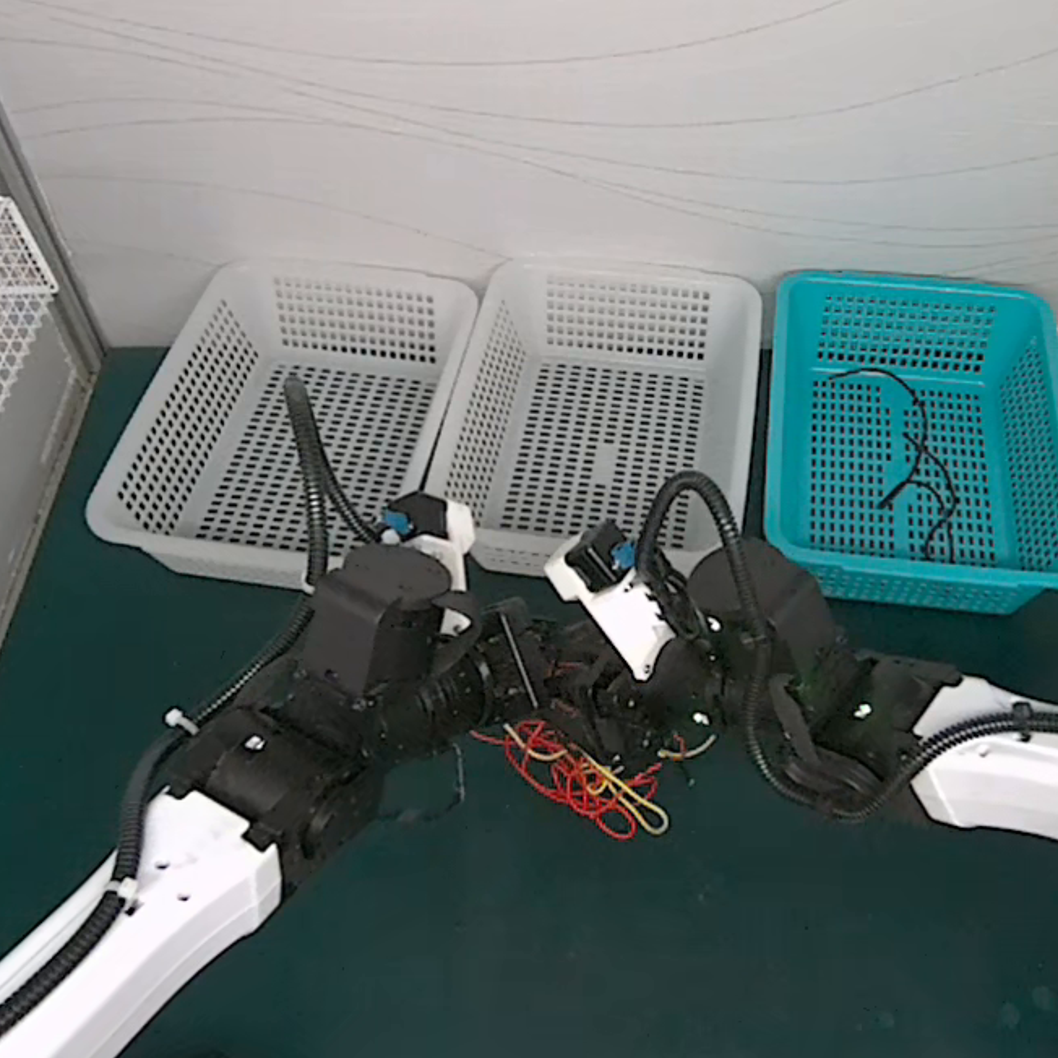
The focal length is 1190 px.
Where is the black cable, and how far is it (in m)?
(925, 451), 1.159 m
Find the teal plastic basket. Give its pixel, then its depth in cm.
(927, 437), 116.6 cm
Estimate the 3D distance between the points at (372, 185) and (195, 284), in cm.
21.2
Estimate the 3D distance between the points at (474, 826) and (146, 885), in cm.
43.1
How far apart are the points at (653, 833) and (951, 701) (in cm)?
33.3
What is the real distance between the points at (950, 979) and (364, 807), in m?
0.49
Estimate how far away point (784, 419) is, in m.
1.05
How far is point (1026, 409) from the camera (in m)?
1.12
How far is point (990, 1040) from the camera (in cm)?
83.6
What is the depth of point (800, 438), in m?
1.17
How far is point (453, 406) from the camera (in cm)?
106.2
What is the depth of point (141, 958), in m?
0.48
